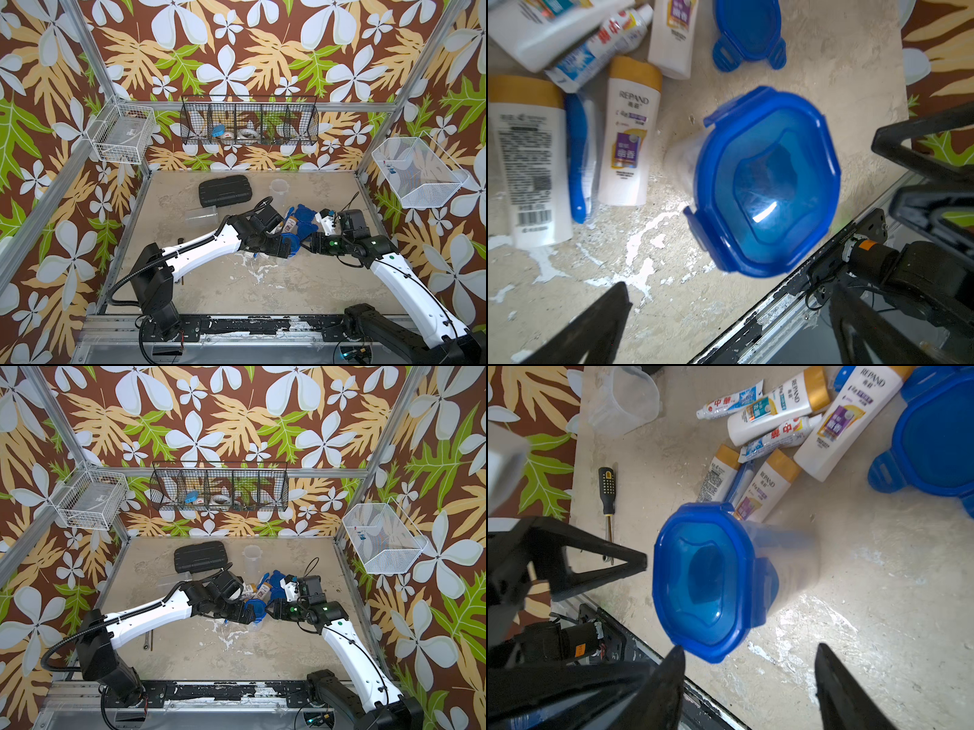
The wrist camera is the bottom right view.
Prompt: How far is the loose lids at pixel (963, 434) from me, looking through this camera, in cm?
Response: 17.5

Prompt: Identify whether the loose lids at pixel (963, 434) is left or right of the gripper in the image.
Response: right

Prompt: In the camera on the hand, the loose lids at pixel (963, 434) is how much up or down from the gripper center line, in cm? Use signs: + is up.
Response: 6.9

